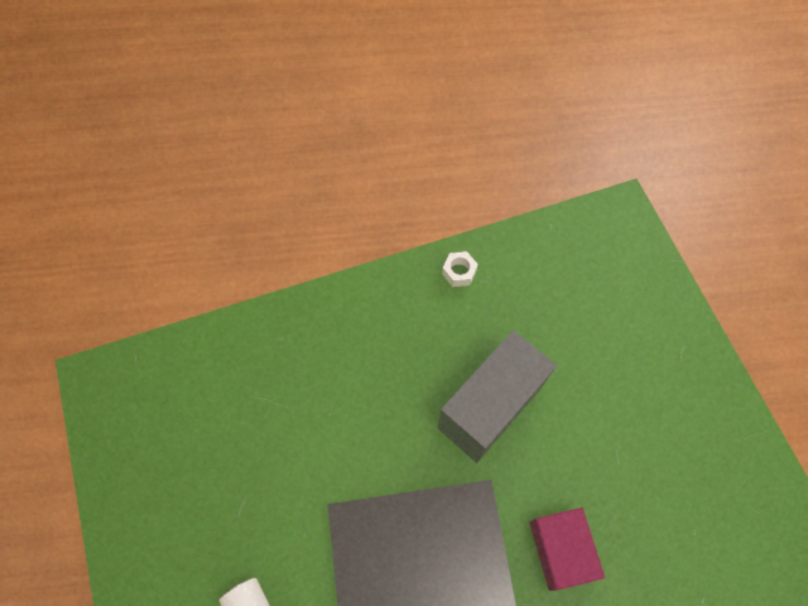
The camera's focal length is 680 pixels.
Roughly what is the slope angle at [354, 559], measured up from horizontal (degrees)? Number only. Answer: 0
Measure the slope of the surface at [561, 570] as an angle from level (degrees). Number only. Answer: 0
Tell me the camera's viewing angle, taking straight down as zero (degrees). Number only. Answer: 23
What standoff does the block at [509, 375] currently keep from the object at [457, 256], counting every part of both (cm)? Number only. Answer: 5.1
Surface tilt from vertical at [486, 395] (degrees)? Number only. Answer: 90
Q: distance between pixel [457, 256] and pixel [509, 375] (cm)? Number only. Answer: 9.9
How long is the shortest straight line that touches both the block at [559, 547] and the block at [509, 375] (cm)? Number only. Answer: 4.3
